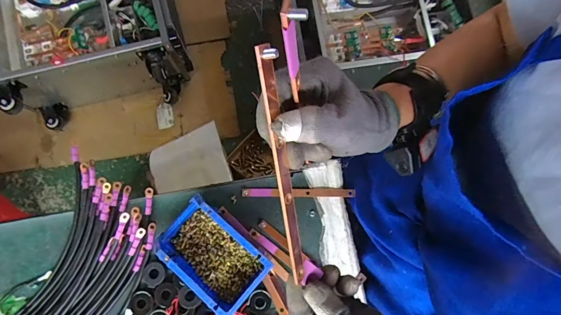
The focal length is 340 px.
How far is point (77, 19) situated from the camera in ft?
3.952

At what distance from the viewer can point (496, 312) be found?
0.227 m

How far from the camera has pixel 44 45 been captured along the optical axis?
113.1 cm

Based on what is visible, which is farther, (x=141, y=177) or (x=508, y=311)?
(x=141, y=177)

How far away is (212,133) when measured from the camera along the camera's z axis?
4.027 feet

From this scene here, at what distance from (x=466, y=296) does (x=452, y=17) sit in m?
1.130

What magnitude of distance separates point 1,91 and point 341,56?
3.622ft

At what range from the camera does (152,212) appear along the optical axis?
548 millimetres

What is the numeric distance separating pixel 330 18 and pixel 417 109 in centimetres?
101.0

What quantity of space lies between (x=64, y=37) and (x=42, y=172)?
539mm

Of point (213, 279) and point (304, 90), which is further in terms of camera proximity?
point (213, 279)

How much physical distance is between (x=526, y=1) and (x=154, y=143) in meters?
1.272

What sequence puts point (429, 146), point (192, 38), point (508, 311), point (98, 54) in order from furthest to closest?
point (192, 38), point (98, 54), point (429, 146), point (508, 311)

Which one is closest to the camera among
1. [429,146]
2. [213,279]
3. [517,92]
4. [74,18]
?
[517,92]

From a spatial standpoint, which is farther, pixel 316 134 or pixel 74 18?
pixel 74 18

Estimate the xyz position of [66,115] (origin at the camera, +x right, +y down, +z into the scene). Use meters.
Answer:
(-0.859, -0.168, 1.345)

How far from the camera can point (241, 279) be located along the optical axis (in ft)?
1.642

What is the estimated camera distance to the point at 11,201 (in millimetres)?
1278

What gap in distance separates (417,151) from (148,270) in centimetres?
43.4

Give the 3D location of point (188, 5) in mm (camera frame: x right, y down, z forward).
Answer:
(-388, -644, 1423)

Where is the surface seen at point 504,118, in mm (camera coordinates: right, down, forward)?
(170, -30, 255)

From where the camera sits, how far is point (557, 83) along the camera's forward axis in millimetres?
216

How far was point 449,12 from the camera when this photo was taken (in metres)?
1.127
